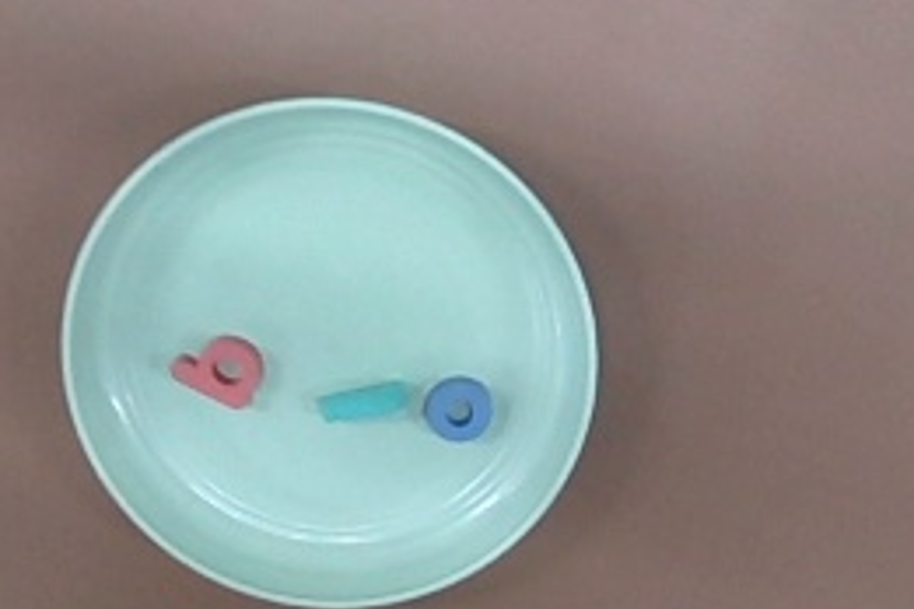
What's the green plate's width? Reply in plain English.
Something like 196 millimetres.
